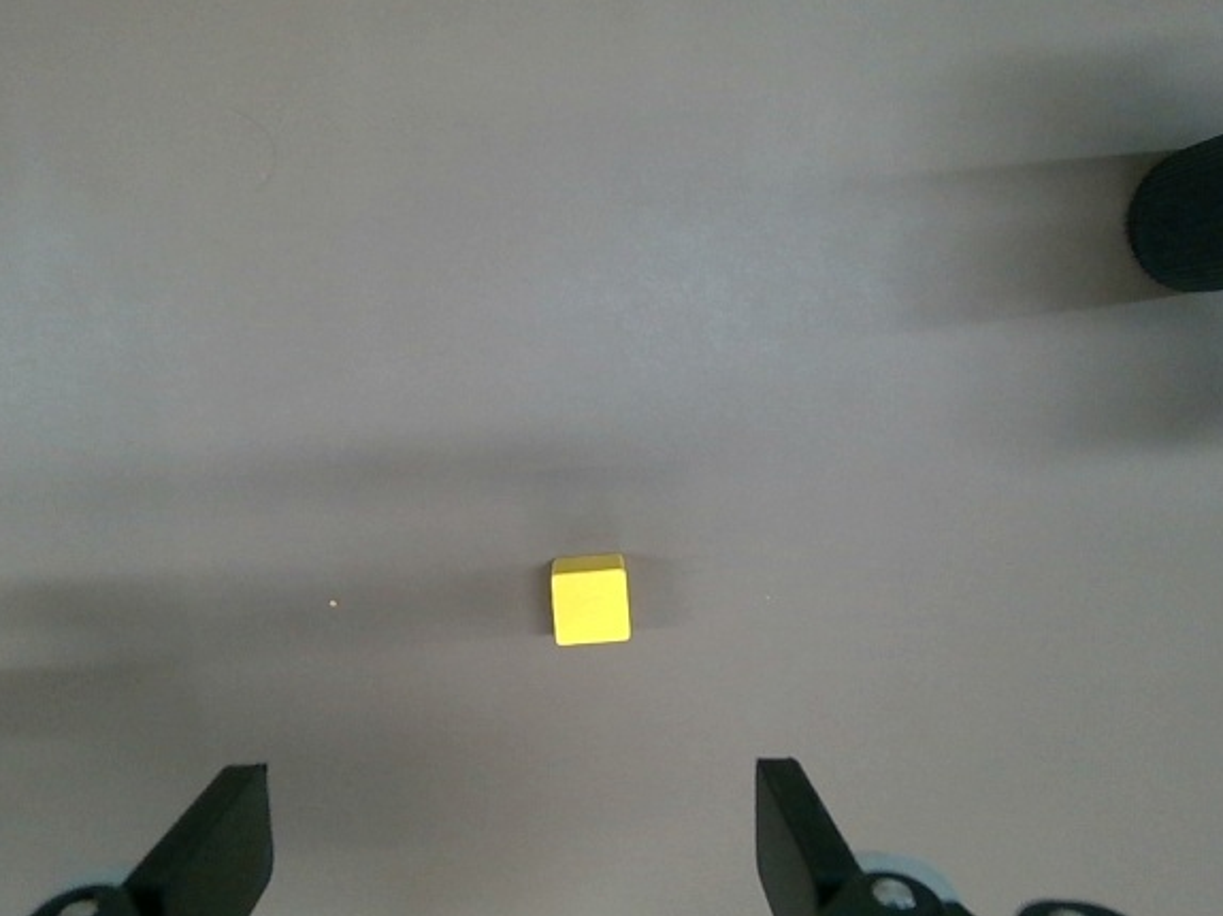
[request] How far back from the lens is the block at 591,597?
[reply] 55 centimeters.
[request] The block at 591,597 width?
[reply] 5 centimeters.
